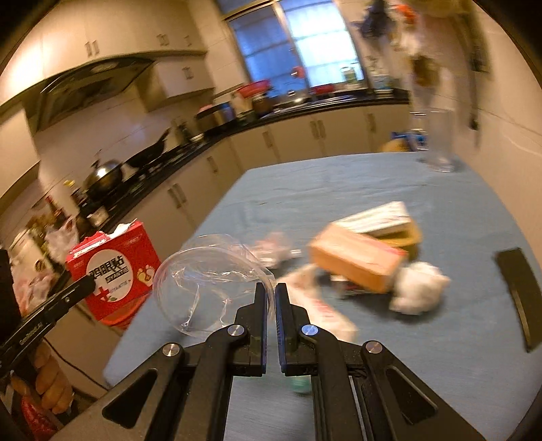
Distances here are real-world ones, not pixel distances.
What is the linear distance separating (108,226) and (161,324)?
2.349 ft

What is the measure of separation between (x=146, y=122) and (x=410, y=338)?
6.615 feet

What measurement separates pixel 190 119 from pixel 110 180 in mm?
1331

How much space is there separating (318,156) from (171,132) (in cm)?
137.0

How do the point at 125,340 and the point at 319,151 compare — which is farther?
the point at 319,151

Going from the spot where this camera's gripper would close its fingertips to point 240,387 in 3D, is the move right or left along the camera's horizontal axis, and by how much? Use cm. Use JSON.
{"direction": "left", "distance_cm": 3.0}

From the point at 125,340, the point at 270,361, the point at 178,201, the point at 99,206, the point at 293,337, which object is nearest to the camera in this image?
the point at 293,337

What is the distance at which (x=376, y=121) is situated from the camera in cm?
113.8

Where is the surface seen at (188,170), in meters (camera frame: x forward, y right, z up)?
(1.195, -0.496, 0.396)

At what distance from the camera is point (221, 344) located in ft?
0.224

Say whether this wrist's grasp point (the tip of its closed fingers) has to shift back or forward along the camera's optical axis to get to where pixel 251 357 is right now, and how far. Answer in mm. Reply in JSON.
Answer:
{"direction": "back", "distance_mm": 62}

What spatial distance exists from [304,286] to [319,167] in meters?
0.410

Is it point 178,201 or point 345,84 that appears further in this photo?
point 345,84

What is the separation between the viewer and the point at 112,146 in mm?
1122

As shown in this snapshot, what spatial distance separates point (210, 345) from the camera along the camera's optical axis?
0.067 meters

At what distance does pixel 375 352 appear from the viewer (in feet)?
0.199

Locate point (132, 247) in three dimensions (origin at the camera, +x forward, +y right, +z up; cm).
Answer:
(19.0, -14.5, -1.5)

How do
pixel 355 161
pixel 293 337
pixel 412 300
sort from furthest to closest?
1. pixel 355 161
2. pixel 412 300
3. pixel 293 337

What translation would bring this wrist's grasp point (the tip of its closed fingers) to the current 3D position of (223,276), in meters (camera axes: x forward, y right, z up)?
(0.014, -0.032, 0.006)

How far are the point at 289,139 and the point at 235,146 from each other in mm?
465

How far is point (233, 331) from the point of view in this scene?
75mm

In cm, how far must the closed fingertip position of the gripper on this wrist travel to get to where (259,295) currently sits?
2.2

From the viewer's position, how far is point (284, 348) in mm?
71

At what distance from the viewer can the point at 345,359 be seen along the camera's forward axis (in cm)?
6.4

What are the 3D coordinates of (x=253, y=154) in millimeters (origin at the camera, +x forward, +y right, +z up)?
(1623, -110, 652)

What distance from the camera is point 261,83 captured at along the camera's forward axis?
1.515m

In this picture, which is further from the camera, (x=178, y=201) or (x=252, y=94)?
(x=252, y=94)
